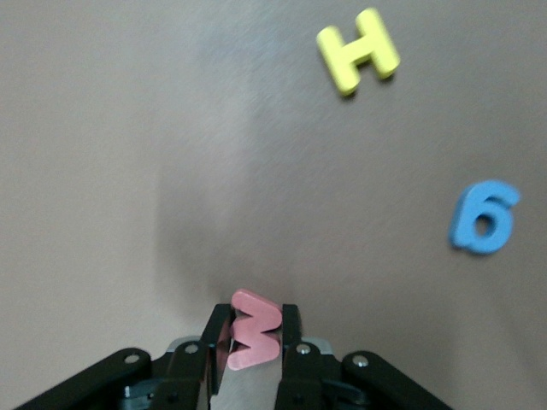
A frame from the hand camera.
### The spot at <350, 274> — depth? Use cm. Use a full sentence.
Measured from the camera, the spot at <350, 274> is 16.0 centimeters away.

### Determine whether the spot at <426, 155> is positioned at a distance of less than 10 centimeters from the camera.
No.

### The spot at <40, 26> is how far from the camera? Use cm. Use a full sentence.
Looking through the camera, the spot at <40, 26> is about 17.2 centimeters away.

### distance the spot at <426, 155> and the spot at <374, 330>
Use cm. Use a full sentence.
The direct distance between the spot at <426, 155> and the spot at <374, 330> works out to 8.8 centimeters.

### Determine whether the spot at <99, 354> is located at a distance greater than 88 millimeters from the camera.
Yes.

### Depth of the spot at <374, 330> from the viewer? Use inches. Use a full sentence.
Relative to the camera, the spot at <374, 330> sits at a depth of 6.2 inches.

